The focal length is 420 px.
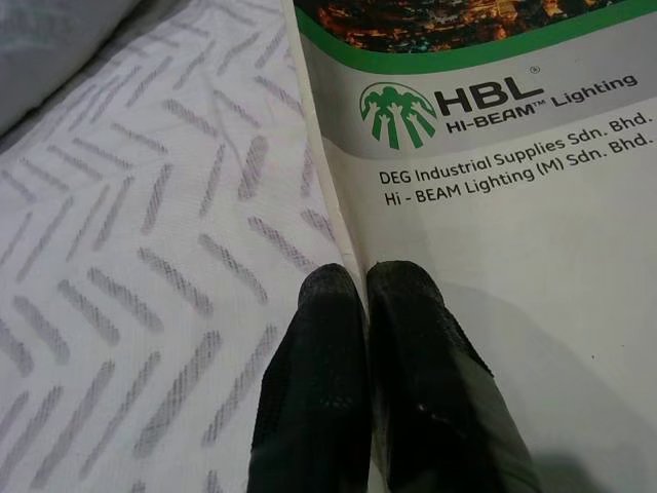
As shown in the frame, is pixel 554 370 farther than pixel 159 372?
No

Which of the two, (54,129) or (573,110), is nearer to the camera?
(573,110)

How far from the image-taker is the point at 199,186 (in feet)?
0.57

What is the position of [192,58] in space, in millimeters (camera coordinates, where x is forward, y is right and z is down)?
(218, -73, -99)

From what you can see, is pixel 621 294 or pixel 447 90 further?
pixel 447 90

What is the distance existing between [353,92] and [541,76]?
0.216ft

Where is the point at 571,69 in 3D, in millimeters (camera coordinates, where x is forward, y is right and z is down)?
(144, 83, -61)

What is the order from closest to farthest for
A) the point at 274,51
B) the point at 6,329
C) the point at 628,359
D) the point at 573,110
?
the point at 628,359 → the point at 573,110 → the point at 6,329 → the point at 274,51

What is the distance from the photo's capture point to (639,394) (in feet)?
0.31

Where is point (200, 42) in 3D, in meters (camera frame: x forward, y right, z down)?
(0.224, -0.071, -0.109)

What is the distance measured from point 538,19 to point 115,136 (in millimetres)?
193

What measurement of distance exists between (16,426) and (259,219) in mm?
112

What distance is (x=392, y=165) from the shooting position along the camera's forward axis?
0.452 ft

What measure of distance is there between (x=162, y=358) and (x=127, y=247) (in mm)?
52

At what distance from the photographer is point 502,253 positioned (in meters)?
0.12

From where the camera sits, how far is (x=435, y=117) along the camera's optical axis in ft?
0.47

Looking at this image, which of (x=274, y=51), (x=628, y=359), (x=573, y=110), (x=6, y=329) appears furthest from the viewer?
(x=274, y=51)

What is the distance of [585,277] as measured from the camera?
111 millimetres

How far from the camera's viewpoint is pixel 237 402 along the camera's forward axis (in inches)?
5.17

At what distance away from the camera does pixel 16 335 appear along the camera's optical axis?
16.3cm

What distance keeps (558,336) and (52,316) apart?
17.7 centimetres

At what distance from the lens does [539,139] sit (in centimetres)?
13.4

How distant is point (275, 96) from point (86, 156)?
9.9 cm
